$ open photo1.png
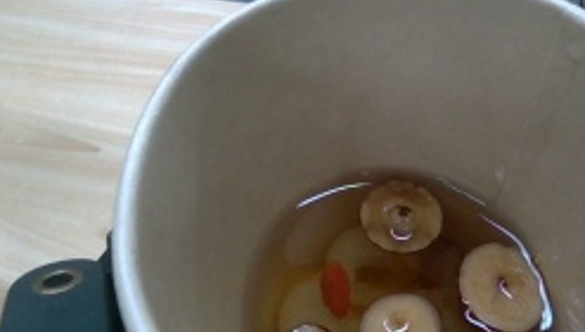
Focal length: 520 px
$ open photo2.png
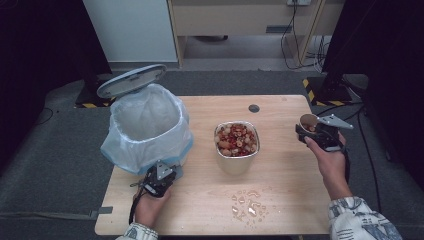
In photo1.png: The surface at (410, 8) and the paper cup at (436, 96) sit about 1 in from each other.
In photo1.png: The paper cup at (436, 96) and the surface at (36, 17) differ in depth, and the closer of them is the paper cup at (436, 96).
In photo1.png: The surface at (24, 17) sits 17 in from the camera.
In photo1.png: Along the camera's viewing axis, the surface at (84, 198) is 12 in out.
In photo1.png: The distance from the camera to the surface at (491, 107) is 5 in.
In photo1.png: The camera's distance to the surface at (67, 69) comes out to 15 in.
